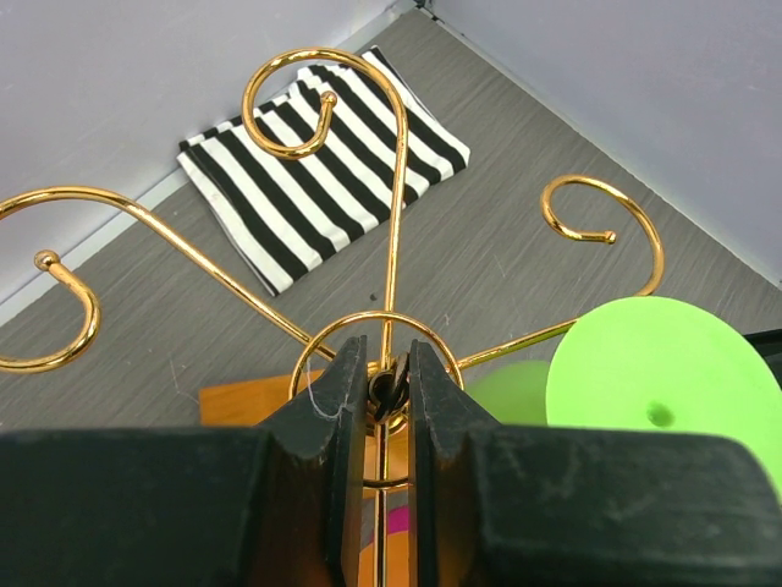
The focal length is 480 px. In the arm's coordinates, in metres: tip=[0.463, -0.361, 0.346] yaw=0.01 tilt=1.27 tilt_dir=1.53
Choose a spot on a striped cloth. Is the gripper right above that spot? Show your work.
Striped cloth: at (286, 213)
Going straight down, the gripper lands at: (336, 443)
Offset right in the image ≈ -0.066 m
Offset up in the image ≈ 0.232 m
Image right, in the arm's axes = (cos(yaw), sin(yaw)) = (cos(0.01), sin(0.01)) = (1.000, 0.010)
Image up, in the arm's axes = (-sin(yaw), cos(yaw)) = (-0.010, 1.000)
Move = offset right * image right + offset up * image up = -0.066 * (1.000, 0.010) + 0.232 * (-0.010, 1.000) = (-0.068, 0.231) m
Target = tip + move = (0.463, -0.361) + (-0.068, 0.231) = (0.395, -0.130) m
Length of the move = sqrt((-0.068)^2 + 0.231^2) = 0.241 m
Lined up (within 0.02 m)? 0.241 >= 0.02, so no
